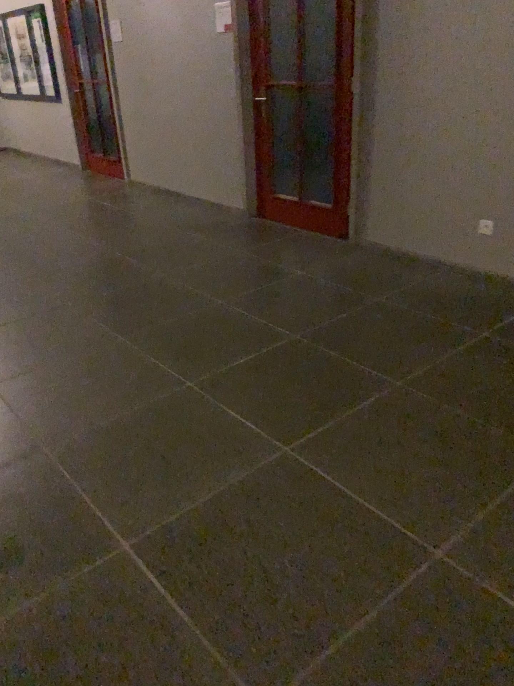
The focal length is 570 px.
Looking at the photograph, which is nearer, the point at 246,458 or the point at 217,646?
the point at 217,646

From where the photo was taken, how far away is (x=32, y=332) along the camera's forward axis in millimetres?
3258

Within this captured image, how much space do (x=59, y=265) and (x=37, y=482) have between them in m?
2.55

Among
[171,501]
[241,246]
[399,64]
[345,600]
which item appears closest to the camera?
[345,600]

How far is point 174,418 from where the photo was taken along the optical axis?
242 cm

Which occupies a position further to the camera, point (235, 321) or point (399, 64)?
point (399, 64)

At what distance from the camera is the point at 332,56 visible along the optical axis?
400 centimetres

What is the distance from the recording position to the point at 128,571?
5.60ft

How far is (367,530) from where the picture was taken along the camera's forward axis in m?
1.80

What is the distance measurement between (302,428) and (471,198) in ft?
6.72

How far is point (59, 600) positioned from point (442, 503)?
122 centimetres

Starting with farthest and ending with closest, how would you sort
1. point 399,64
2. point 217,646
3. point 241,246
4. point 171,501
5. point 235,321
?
point 241,246 → point 399,64 → point 235,321 → point 171,501 → point 217,646

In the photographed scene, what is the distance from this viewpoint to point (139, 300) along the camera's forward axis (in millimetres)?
3594

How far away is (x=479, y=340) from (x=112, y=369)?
6.01ft

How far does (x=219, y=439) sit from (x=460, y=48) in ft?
8.60

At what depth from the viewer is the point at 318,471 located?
2055mm

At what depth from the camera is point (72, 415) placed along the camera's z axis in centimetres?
247

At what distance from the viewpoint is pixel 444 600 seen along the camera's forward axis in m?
1.56

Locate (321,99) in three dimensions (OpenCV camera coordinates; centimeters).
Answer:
(50, -179, 432)

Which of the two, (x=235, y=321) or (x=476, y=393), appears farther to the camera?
(x=235, y=321)

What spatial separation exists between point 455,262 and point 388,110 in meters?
1.09

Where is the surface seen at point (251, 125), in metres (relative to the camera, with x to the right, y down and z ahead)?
(-0.04, -1.83, 4.97)

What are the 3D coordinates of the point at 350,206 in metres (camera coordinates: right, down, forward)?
(0.71, -0.96, 4.23)
